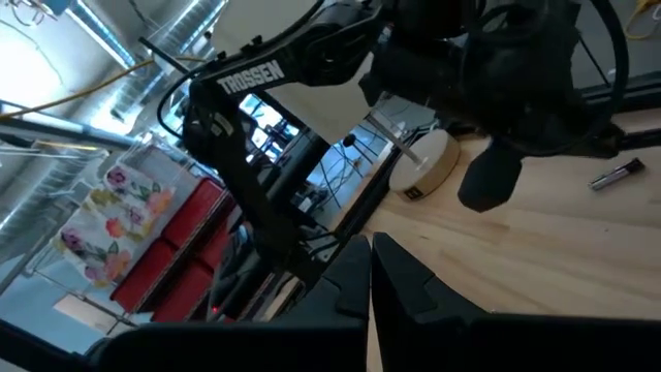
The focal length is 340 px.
(1) point [366, 84] further from lens than point [426, 56]
A. Yes
B. No
Solution: A
(2) Which is at less depth: point [275, 175] or point [474, 240]?
A. point [275, 175]
B. point [474, 240]
Solution: B
(3) Give me the range from the camera to point [144, 317].
A. 62 cm
B. 233 cm
C. 120 cm
D. 32 cm
Solution: B
(4) i need the depth for point [296, 271]
A. 66 cm
B. 33 cm
Solution: A
(5) what is distance of point [488, 130] to the camera
A. 13 cm
B. 27 cm
C. 59 cm
Solution: B
(6) Using depth, how far is point [474, 240] from point [144, 317]?
A. 442 cm
B. 257 cm
C. 759 cm
D. 1304 cm
Solution: B
(7) How far from point [366, 84] is point [488, 130]?
A. 17 cm
B. 11 cm
Solution: B
